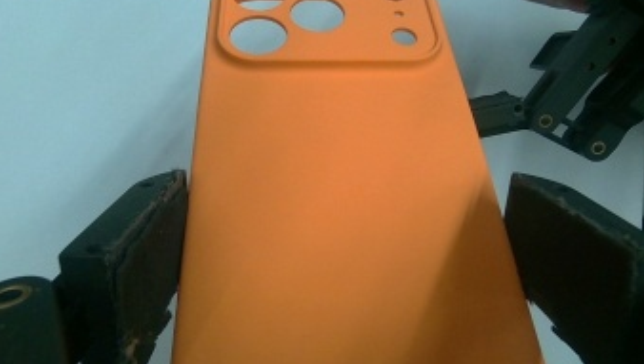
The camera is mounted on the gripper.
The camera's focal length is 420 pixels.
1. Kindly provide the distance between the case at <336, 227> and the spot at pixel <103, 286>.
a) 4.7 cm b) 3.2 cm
a) 4.7 cm
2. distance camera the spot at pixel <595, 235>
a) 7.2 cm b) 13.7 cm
a) 7.2 cm
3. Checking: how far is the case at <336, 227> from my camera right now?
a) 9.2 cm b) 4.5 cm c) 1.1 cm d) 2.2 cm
a) 9.2 cm
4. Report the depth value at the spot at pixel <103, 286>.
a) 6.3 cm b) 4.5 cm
a) 6.3 cm
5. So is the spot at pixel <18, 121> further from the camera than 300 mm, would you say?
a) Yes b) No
b) No
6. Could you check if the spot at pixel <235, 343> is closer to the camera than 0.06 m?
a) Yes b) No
b) No
